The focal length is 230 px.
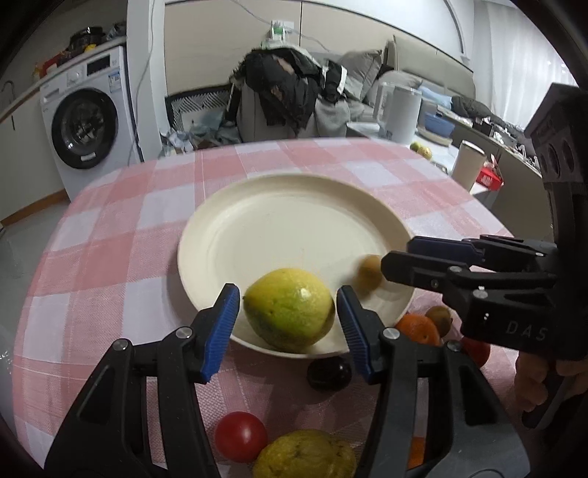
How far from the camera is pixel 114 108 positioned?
2.529ft

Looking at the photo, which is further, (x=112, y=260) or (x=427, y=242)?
(x=112, y=260)

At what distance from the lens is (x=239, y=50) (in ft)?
4.07

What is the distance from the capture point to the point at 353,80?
117.6 cm

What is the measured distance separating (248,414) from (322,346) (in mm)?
63

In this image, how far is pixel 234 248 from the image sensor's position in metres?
0.20

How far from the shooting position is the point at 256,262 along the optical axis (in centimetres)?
18.7

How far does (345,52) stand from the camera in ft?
4.68

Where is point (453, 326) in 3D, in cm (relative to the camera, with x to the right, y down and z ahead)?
(14.3, 8.2, 14.2)

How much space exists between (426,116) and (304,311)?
1.17 m

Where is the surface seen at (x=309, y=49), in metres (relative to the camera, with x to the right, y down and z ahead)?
(0.173, -1.431, 1.355)

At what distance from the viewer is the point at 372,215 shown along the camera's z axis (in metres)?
0.23

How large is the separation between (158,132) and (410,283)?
4.427 ft

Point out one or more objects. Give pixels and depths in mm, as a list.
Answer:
- pink checked tablecloth (110, 257): 183 mm

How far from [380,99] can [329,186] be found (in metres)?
0.67

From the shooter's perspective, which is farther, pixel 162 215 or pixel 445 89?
pixel 445 89

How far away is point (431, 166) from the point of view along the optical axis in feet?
1.26

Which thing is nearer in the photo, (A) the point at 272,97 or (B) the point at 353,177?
(B) the point at 353,177
